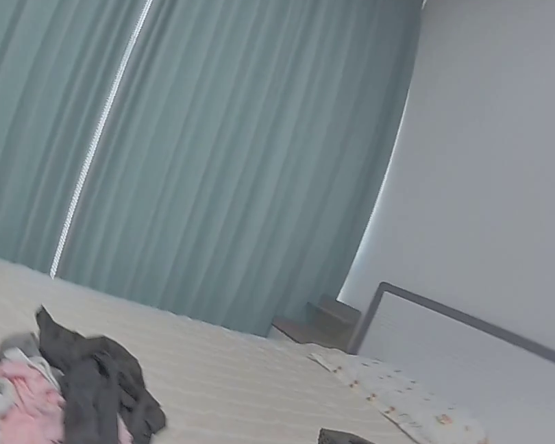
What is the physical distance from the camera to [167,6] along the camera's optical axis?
5.098ft

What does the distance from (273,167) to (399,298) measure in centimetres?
96.1

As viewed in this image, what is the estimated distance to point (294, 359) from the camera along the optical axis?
1494 mm

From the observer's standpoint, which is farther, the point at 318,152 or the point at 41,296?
the point at 318,152

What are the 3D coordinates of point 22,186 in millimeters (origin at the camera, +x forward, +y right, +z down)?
(1305, -1105, -189)

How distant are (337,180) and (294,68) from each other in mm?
671

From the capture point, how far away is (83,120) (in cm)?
142.3

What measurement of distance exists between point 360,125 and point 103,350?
2.00 meters

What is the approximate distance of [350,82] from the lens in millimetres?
2126

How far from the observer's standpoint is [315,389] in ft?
3.98

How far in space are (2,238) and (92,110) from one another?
2.398ft

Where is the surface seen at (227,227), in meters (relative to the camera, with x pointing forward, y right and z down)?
(1.845, -0.256, 0.025)

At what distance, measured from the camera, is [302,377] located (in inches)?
50.81

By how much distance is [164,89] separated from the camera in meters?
1.60

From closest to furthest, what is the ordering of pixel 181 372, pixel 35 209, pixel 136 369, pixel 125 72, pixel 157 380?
1. pixel 136 369
2. pixel 157 380
3. pixel 181 372
4. pixel 35 209
5. pixel 125 72

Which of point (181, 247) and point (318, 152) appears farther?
point (318, 152)

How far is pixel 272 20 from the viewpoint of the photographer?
6.027 feet

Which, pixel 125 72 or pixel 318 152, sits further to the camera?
pixel 318 152

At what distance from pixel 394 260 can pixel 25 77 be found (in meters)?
2.09

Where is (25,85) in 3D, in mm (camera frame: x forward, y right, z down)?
(1267, -1058, -653)

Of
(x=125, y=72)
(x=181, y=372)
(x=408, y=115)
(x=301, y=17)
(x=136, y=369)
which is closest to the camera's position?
(x=136, y=369)

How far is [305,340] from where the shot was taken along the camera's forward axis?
197.6 cm

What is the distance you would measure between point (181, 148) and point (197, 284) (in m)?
0.69
